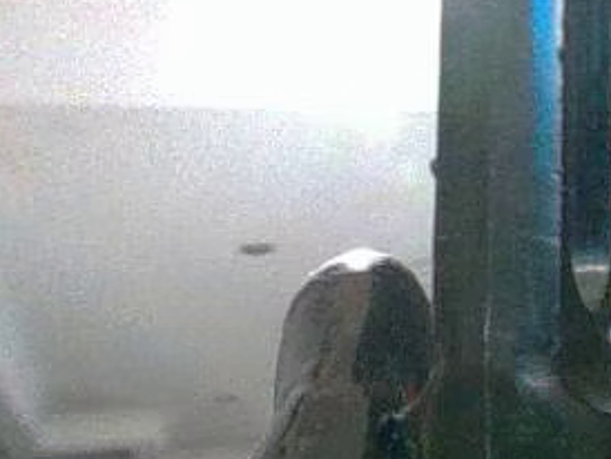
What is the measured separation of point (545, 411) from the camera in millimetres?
63

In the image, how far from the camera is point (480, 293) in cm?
6.9

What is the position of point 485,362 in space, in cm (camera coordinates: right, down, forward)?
(1.3, 1.0, 6.7)

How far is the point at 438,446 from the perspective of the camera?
0.067 metres

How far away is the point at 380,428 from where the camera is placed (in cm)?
6.8

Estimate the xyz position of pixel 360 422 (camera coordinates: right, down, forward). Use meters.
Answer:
(0.004, 0.015, 0.068)

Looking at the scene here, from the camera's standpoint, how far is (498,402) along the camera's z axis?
0.065m

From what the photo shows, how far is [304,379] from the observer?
0.076 metres

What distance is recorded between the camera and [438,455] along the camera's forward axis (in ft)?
0.219

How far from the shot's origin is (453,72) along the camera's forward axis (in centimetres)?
7.5

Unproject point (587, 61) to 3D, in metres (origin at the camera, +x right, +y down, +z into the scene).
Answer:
(0.022, -0.013, 0.071)

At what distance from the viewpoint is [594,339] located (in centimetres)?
6.8
